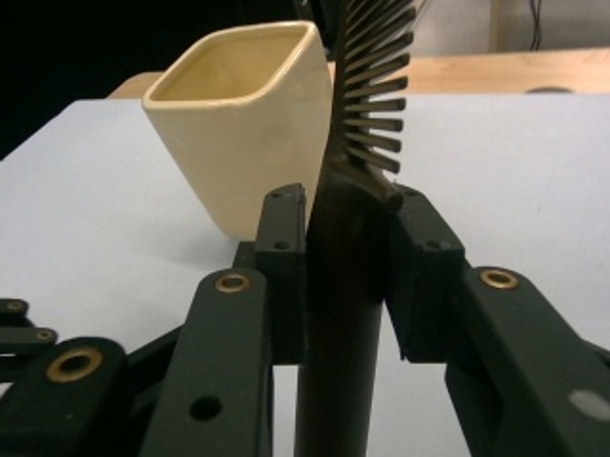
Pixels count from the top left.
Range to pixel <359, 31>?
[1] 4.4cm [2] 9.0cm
[2]
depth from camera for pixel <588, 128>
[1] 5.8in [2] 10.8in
[2]
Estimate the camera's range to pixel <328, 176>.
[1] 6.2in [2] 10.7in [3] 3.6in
[3]
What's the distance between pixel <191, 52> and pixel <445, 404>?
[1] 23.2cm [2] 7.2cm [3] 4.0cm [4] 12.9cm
[1]
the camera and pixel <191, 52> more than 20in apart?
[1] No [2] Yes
[1]
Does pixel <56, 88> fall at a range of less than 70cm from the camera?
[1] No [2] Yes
[1]
